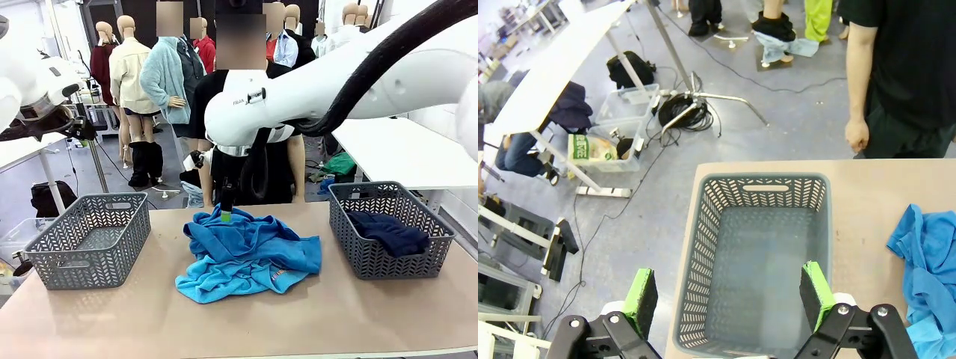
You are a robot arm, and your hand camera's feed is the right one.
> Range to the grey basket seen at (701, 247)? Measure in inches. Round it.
Approximately 18 in.
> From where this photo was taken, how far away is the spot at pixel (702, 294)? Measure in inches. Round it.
18 in, roughly.
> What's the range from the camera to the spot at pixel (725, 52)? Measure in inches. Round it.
It's 90 in away.
